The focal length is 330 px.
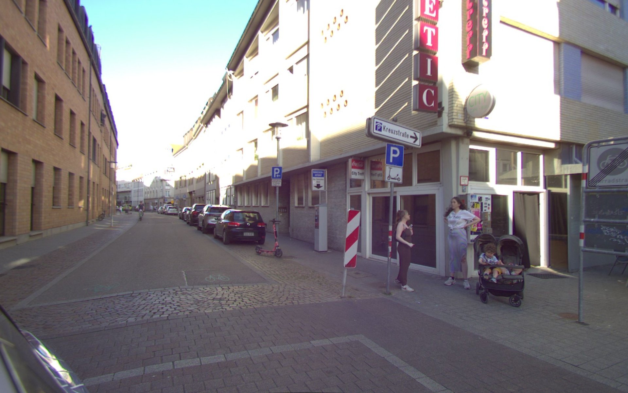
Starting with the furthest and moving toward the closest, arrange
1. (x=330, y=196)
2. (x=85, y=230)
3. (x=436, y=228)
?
(x=85, y=230), (x=330, y=196), (x=436, y=228)

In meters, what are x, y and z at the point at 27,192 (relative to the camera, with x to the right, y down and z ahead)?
(-11.85, -0.12, 13.74)

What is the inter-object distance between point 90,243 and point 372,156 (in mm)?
12026

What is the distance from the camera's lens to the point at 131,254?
9.92m

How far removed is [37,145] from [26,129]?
4.49ft

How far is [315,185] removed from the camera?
1391 cm

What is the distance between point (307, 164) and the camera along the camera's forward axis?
1276cm

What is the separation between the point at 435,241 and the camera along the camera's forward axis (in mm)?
7681

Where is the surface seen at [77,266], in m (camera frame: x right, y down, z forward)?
(-5.84, 1.74, 8.22)

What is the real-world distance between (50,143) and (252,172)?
10.6m

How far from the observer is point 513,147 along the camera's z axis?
8124 mm

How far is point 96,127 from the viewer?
29253 millimetres

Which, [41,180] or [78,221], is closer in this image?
[41,180]

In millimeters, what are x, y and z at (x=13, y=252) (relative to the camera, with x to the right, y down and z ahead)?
(-9788, 1834, 10802)

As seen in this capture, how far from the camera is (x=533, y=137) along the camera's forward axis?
7902 millimetres

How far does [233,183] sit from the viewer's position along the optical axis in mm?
25535

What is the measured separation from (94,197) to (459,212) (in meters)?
31.5

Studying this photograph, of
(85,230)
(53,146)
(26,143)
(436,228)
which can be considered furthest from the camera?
(85,230)

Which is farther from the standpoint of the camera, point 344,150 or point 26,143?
point 26,143

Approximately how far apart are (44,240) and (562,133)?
19.3 metres

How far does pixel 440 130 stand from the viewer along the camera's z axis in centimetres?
680

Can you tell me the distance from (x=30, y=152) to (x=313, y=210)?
1233 centimetres

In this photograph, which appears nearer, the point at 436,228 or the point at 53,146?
the point at 436,228
